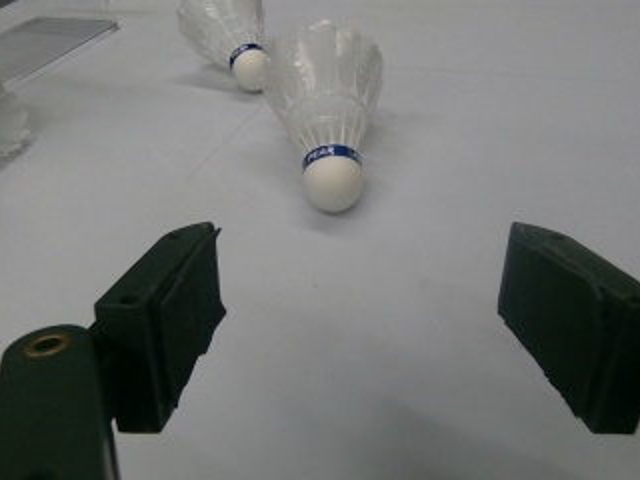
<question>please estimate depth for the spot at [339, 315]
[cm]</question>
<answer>It's 15.6 cm away.</answer>
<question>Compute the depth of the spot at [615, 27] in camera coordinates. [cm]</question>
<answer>27.3 cm.</answer>
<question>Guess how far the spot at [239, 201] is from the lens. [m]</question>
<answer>It's roughly 0.211 m from the lens.</answer>
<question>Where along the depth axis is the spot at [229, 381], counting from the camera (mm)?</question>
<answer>Close to 145 mm.</answer>
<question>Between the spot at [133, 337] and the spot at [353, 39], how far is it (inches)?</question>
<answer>About 6.7 in, straight-line.</answer>
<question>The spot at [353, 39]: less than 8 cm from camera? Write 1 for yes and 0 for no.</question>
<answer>0</answer>
